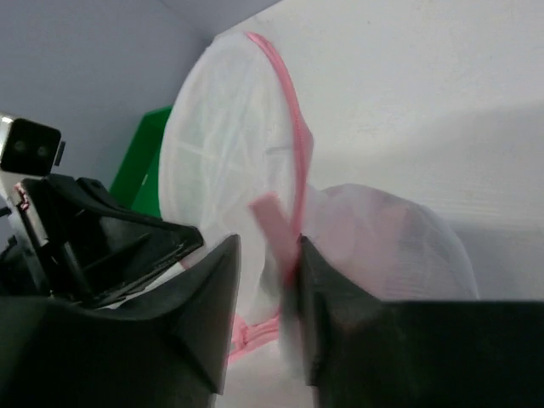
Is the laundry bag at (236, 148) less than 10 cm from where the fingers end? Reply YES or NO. YES.
